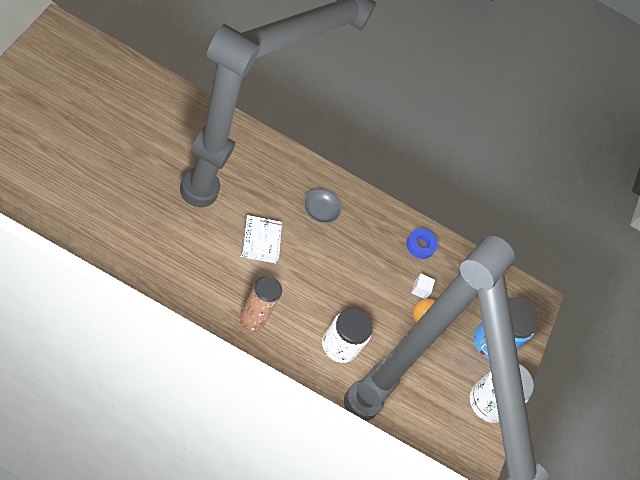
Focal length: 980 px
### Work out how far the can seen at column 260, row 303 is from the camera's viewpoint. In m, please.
1.80 meters

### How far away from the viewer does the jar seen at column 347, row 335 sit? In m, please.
1.84 meters

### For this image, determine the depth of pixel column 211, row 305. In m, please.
1.90 meters

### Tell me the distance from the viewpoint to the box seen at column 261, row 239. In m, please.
1.97 meters

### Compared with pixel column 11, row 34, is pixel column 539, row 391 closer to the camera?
No

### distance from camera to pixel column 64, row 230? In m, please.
1.89 meters

